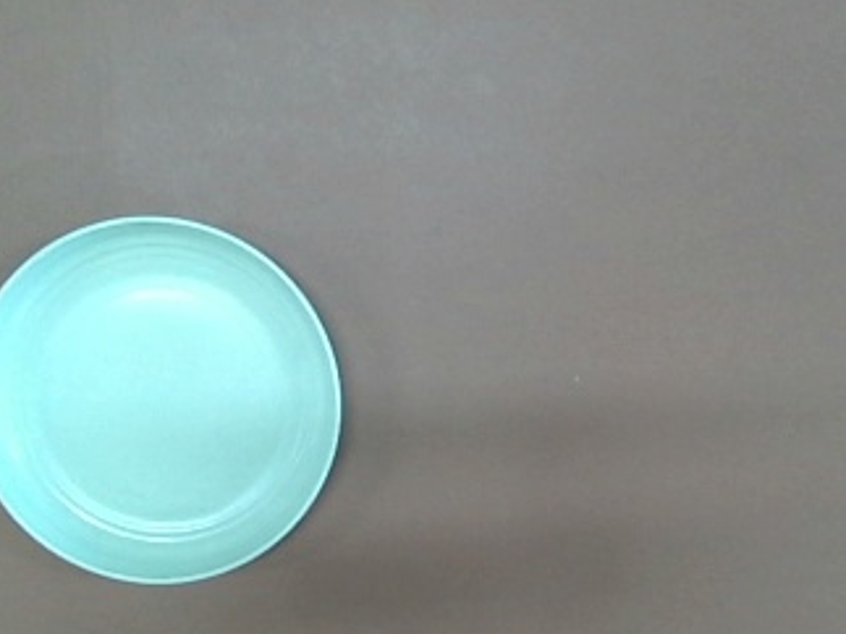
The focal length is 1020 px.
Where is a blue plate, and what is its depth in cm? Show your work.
Location: (153, 394)
Endpoints: (153, 218), (153, 582)
Span in pixels = 582 - 218 = 364 px
Physical span ≈ 19.8 cm
Depth = focal length × physical span / span in pixels = 1020 × 19.8 / 364 = 55.5 cm
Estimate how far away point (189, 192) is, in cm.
54.7
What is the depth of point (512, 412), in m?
0.570
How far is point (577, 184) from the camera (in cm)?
55.1
